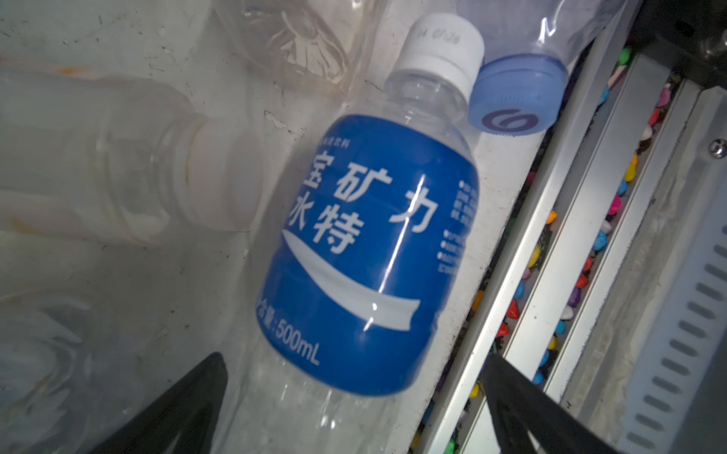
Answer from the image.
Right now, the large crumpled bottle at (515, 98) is 0.108 metres from the gripper tips.
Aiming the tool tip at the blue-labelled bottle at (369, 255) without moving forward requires 0.003 metres right and 0.050 metres up.
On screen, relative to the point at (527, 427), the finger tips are higher.
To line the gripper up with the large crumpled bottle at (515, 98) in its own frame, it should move 0.057 metres right and 0.084 metres up.
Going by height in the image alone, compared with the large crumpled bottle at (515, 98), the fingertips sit lower.
